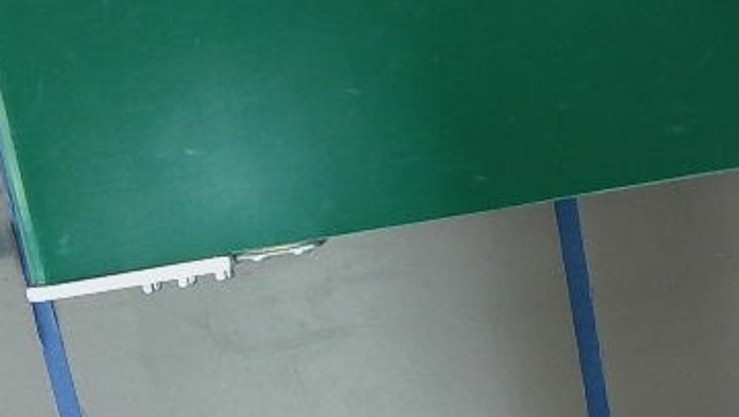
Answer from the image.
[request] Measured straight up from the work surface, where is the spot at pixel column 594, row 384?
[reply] Around 0.0 centimeters.
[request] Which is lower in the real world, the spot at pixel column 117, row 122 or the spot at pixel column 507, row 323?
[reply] The spot at pixel column 507, row 323.
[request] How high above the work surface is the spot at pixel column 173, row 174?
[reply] Around 7.1 centimeters.
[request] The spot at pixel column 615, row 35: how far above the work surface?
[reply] Around 7.2 centimeters.
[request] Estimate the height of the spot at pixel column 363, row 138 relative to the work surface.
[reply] Around 7.2 centimeters.
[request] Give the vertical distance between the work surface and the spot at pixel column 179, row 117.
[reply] Around 7.1 centimeters.
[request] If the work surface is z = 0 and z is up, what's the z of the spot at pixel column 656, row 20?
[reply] Around 7.2 centimeters.
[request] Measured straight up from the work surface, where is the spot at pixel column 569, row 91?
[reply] Around 7.3 centimeters.
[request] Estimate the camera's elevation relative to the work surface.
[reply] Around 41.7 centimeters.
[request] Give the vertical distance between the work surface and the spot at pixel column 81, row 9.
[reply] Around 7.0 centimeters.
